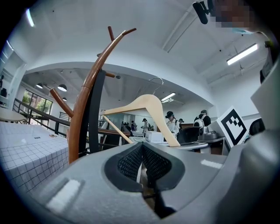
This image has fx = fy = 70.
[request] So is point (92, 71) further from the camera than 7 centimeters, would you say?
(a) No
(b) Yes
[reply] b
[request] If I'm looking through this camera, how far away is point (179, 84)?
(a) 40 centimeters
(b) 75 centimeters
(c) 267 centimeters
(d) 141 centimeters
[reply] d
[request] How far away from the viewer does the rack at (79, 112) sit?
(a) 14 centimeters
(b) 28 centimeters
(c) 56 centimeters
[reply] a
